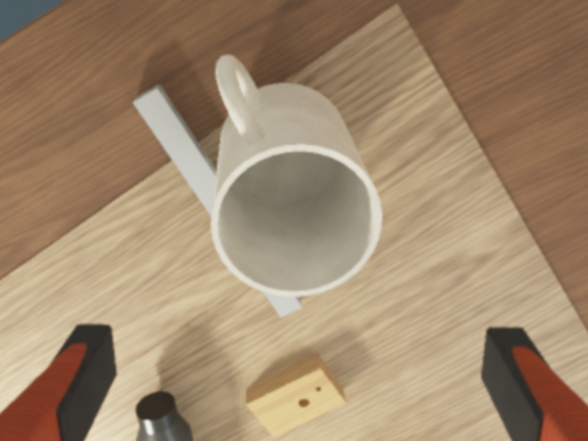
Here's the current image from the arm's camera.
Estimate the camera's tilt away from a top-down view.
28 deg.

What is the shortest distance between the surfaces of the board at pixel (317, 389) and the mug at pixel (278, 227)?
5.2 inches.

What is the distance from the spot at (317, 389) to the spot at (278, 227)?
6.4 inches.

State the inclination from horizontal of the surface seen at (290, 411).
1 deg.

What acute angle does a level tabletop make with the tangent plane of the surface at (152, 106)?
0 deg.

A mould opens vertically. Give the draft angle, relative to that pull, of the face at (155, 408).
0 deg.

